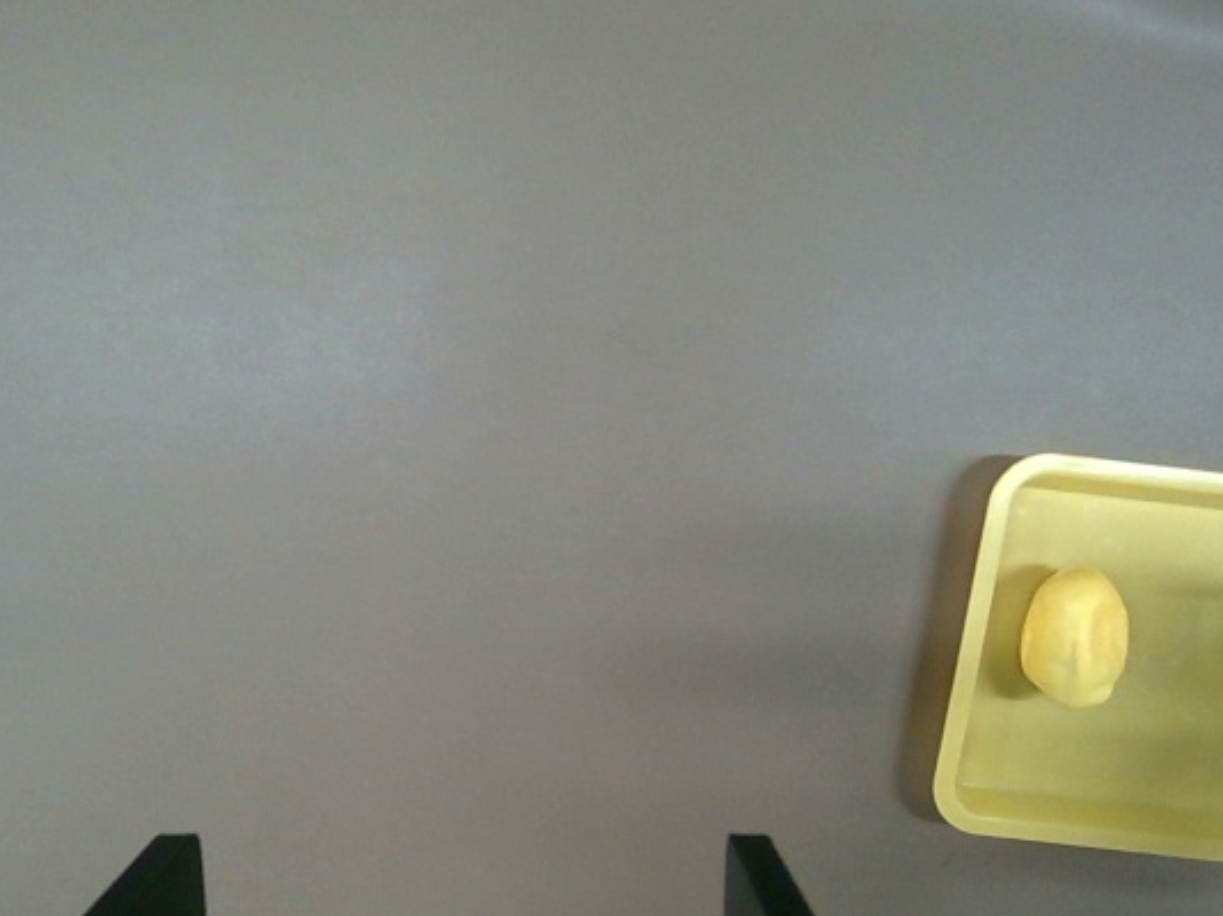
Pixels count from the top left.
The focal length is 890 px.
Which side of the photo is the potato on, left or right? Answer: Right
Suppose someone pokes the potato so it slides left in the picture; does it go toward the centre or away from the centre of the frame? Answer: Toward the centre
